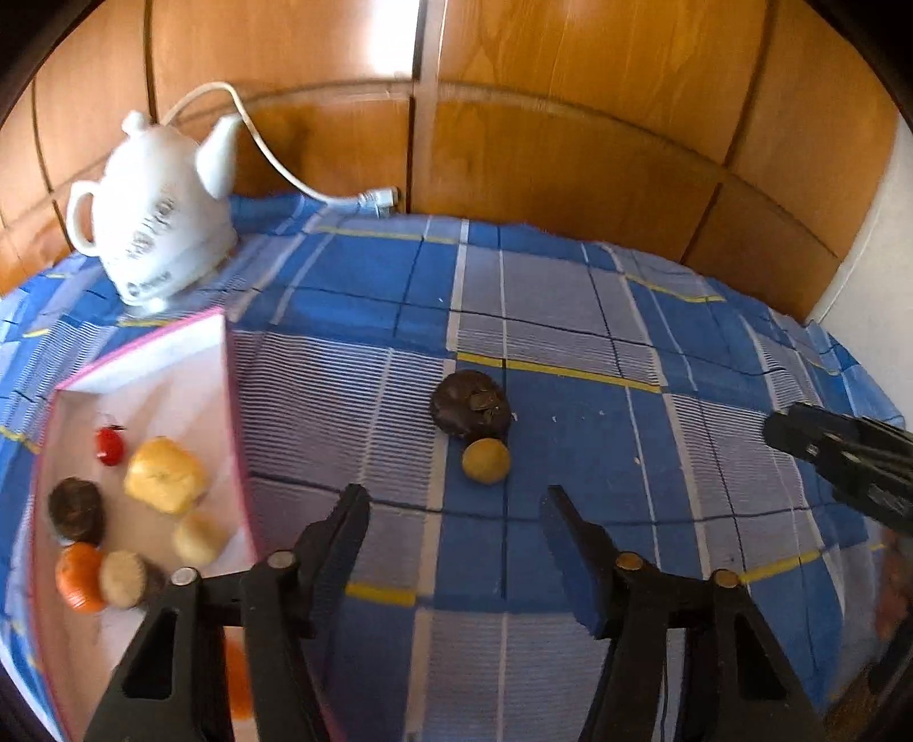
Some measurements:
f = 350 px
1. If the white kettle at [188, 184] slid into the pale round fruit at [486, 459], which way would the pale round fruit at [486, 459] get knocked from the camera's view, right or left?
right
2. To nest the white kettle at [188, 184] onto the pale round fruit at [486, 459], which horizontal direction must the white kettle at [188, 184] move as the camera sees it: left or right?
right
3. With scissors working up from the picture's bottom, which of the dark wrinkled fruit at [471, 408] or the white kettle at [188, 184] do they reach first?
the dark wrinkled fruit
